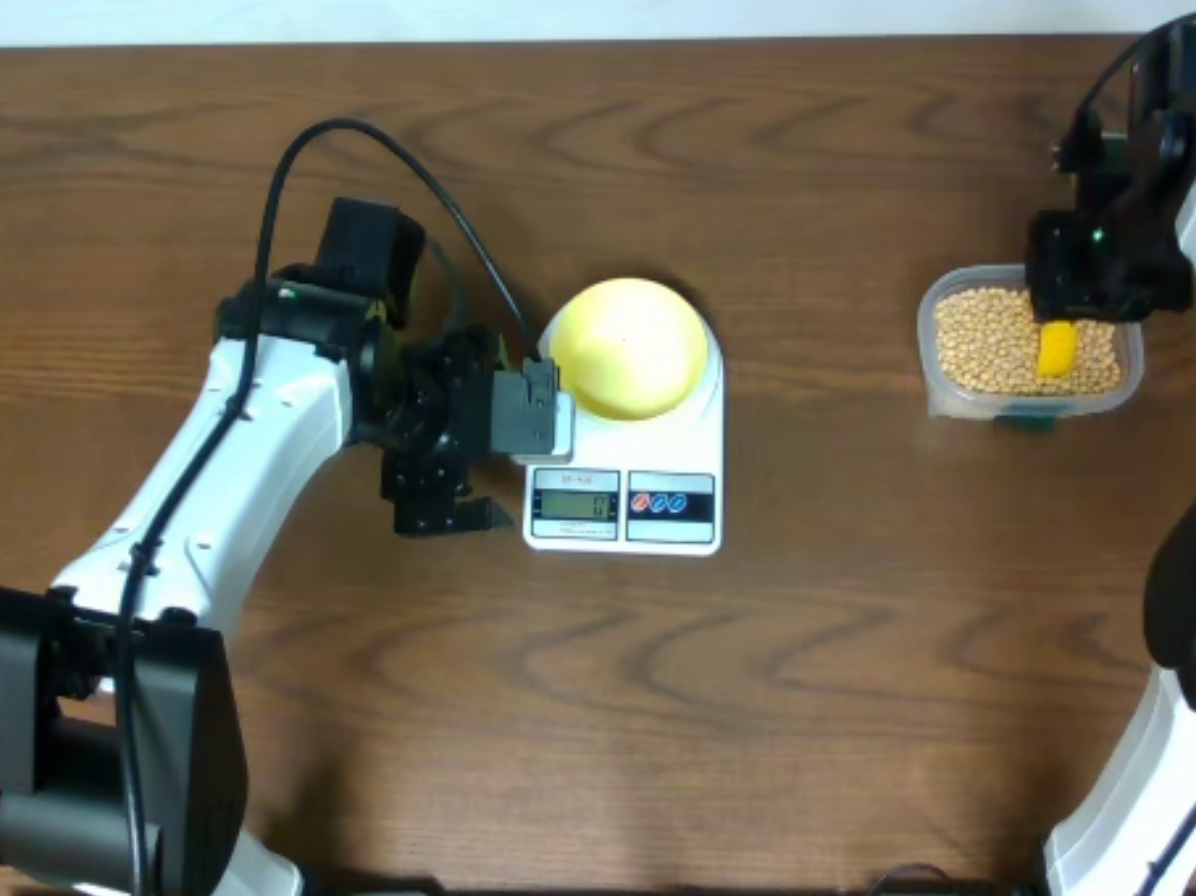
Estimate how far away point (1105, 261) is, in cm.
74.4
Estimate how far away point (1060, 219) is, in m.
0.790
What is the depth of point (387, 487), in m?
0.771
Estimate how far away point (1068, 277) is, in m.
0.782
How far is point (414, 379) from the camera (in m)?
0.718
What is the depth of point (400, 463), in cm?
77.0
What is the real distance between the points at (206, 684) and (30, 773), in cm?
8.0
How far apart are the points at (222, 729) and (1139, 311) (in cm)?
65.0
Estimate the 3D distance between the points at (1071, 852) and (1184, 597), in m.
0.210
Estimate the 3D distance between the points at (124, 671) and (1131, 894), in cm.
52.6
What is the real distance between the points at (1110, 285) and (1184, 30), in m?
0.155
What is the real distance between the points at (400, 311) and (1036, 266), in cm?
41.6
